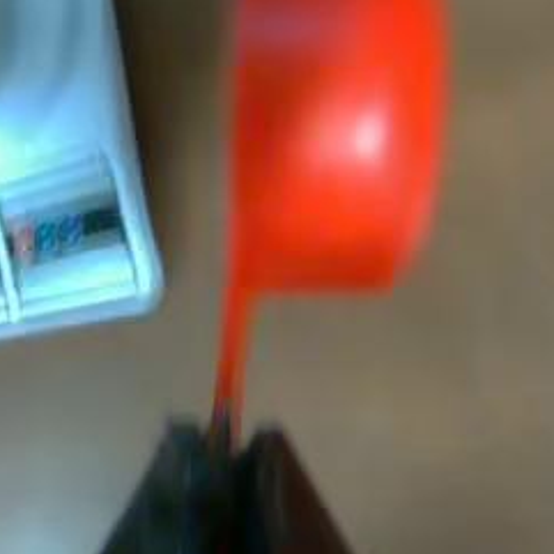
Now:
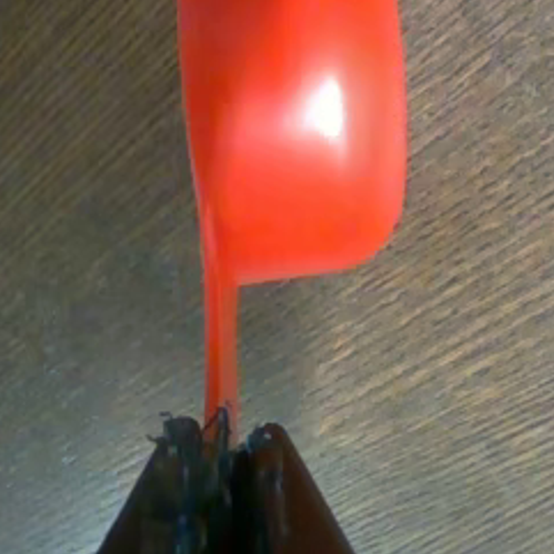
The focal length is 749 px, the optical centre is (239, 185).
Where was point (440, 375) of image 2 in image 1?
out of view
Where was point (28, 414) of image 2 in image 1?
[291, 336]
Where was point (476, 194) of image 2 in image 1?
out of view
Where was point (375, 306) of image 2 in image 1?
out of view
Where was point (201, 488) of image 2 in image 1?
on the gripper
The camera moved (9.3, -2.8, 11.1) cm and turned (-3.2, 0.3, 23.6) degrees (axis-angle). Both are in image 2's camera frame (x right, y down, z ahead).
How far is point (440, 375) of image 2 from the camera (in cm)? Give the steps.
Match in image 1: out of view, so can't triangulate
Depth ≈ 14.5 cm
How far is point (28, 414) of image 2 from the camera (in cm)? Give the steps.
Match in image 1: (291, 336)
Lens distortion: small
Corrected for the turn = (291, 336) rotated by (3.2, -0.3, -23.6) degrees = (334, 262)
Parallax in x = 334 − 28 = 306 px
Pixels from centre = 334 − 239 = 95 px
Depth = (focal length × move right − pixels from centre × move ahead) ÷ parallax = (749 × 9.3 − 95 × 11.1) ÷ 306 = (6965.7 − 1054.5) ÷ 306 = 5911.2 ÷ 306 = 19.3 cm
